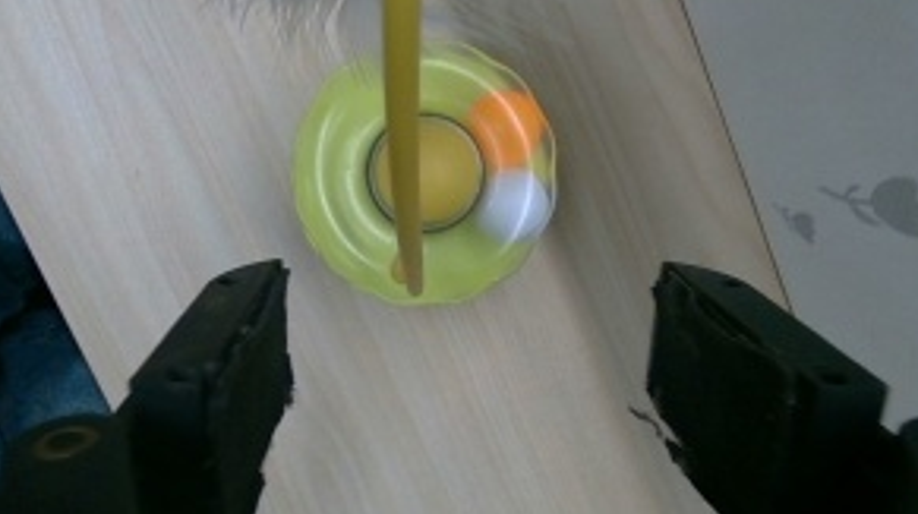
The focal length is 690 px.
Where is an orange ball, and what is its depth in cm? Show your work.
Position in the image: (506, 121)
Endpoints: (491, 92), (527, 162)
Apparent span = sqrt((527 - 491)^2 + (162 - 92)^2) = 79 px
Actual span ≈ 2.4 cm
Depth = focal length * actual span / apparent span = 690 * 2.4 / 79 = 21.0 cm
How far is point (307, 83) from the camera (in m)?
0.266
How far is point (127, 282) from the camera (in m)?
0.270
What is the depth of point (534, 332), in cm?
27.8
